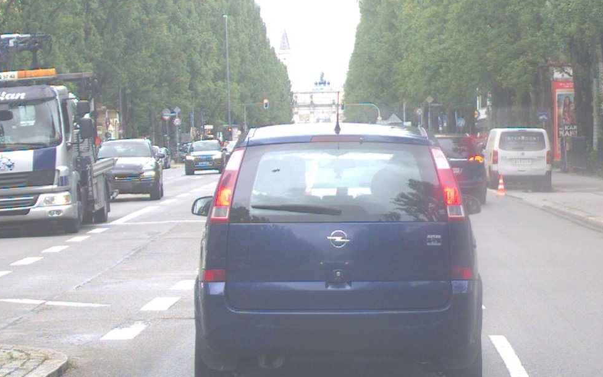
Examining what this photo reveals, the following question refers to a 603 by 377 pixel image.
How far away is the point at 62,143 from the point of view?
3685 cm

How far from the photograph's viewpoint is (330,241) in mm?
11532

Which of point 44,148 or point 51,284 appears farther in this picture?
point 44,148

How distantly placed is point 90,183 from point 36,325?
18547mm

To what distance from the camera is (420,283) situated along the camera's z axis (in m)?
11.5

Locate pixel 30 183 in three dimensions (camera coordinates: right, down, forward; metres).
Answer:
(-4.66, -0.09, 36.57)

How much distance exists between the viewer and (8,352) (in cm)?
1492

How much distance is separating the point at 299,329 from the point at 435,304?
2.46 ft

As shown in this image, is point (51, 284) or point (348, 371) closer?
point (348, 371)

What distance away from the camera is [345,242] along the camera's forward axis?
11520 millimetres

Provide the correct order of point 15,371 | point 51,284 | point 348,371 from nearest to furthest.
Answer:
point 348,371
point 15,371
point 51,284

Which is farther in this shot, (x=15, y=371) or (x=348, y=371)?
(x=15, y=371)

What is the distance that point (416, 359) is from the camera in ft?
37.7

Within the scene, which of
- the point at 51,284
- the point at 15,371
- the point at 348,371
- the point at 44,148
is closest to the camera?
the point at 348,371

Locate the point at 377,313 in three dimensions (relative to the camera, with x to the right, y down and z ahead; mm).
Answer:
(412, 671, 11493)

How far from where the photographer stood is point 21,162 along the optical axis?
36.6 metres

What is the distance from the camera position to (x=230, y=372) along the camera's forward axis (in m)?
11.7

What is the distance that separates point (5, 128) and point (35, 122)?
54cm

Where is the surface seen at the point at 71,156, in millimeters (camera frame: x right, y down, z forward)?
(-3947, -554, 36562)

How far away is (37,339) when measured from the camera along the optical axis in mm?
16811

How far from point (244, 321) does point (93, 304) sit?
30.6 ft

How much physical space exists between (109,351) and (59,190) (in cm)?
2101

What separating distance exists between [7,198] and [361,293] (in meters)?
25.7
